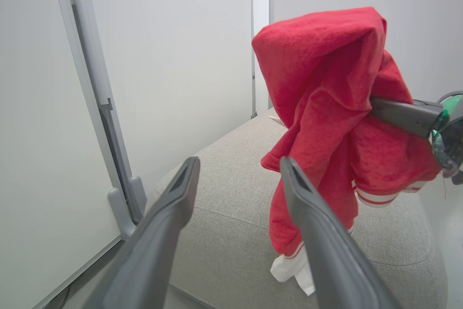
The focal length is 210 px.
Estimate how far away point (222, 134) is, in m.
1.20
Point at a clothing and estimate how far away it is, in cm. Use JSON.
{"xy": [327, 65], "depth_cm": 15.2}
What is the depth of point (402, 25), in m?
0.88
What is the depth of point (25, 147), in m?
0.42
